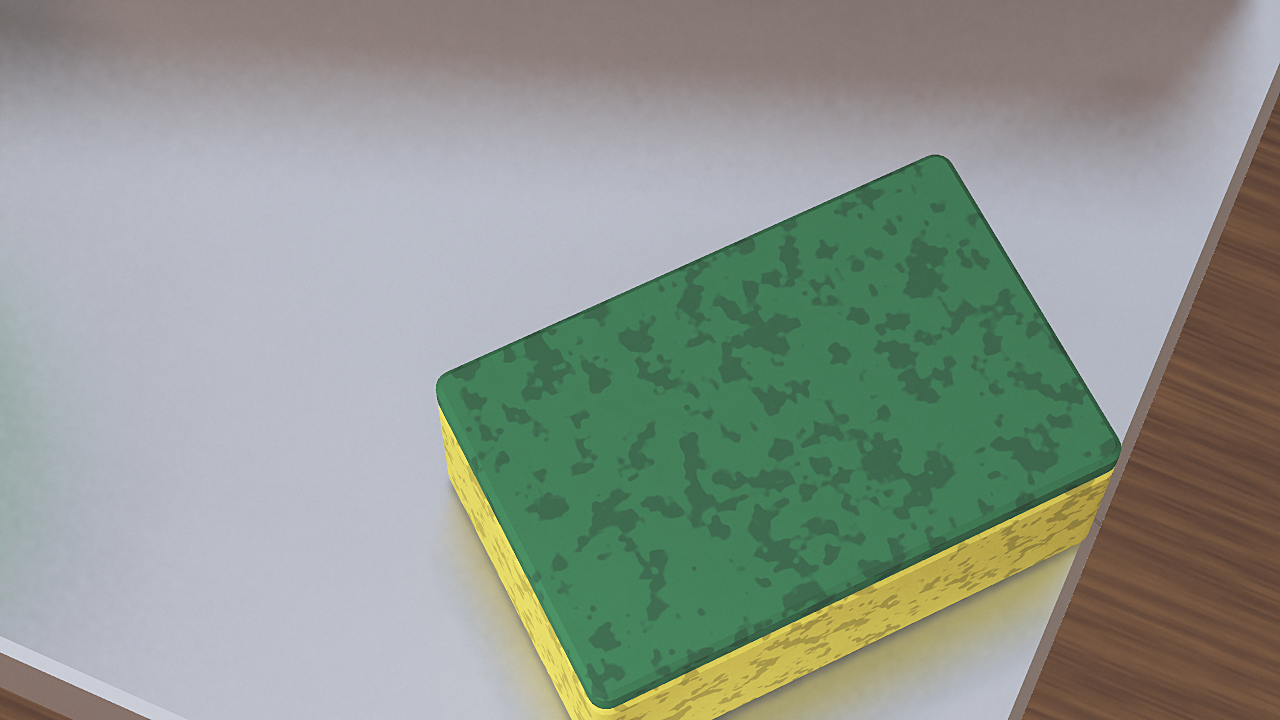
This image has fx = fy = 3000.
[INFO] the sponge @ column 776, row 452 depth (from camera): 46 cm
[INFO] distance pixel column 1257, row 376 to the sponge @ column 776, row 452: 95 cm
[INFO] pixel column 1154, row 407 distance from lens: 137 cm
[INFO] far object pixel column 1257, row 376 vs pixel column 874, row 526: pixel column 1257, row 376
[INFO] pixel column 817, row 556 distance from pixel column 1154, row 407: 94 cm
